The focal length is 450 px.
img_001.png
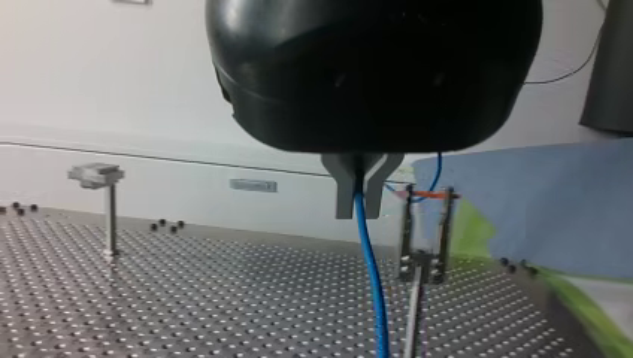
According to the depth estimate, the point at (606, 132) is 1.24 m from the camera.
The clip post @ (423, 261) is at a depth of 0.29 m.
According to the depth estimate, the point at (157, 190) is 1.19 m from the camera.
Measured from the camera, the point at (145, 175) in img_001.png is 1.18 m away.
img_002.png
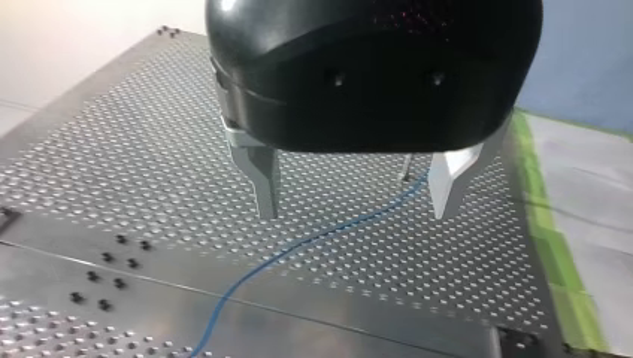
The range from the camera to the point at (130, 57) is 0.93 m.
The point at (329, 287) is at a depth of 0.53 m.
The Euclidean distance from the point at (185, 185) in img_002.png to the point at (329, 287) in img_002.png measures 0.26 m.
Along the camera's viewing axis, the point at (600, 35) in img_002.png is 1.13 m out.
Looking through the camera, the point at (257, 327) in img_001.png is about 0.42 m away.
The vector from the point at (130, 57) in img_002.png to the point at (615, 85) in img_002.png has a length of 1.16 m.
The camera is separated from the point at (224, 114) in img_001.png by 1.37 m.
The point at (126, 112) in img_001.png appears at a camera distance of 1.39 m.
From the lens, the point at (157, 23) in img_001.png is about 1.34 m away.
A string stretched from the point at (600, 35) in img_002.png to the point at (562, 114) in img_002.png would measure 0.21 m.
